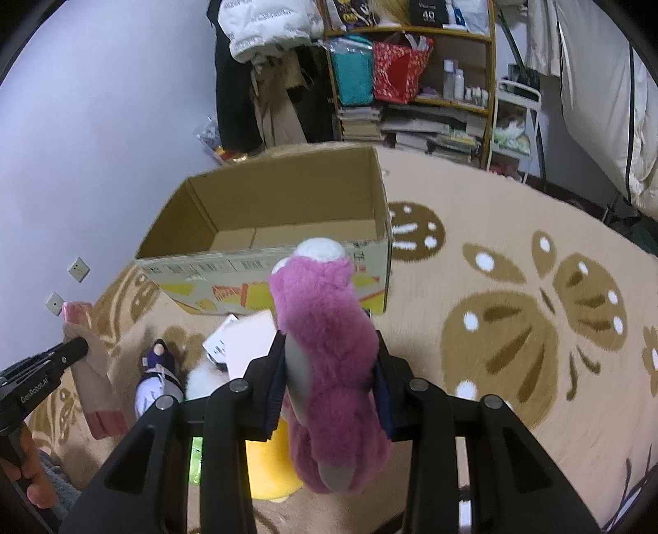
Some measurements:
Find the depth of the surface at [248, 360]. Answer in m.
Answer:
~0.189 meters
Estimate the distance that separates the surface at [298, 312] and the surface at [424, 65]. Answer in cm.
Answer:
~105.1 centimeters
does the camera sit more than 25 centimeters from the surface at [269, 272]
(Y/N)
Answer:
N
